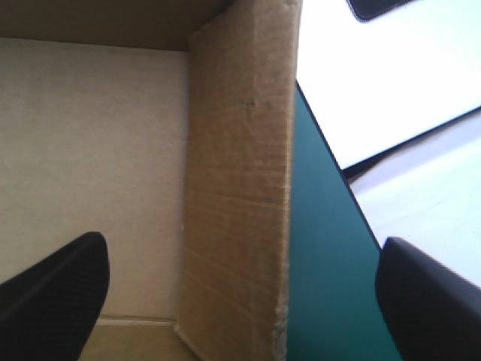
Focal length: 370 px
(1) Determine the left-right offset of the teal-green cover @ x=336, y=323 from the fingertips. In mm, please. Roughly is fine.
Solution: 62 mm right.
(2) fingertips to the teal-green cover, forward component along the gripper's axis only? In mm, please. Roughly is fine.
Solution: 90 mm.
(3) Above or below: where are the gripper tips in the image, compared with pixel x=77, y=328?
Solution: Above.
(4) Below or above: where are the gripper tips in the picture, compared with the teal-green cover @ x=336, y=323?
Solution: Above.
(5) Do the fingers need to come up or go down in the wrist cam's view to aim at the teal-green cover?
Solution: Down.
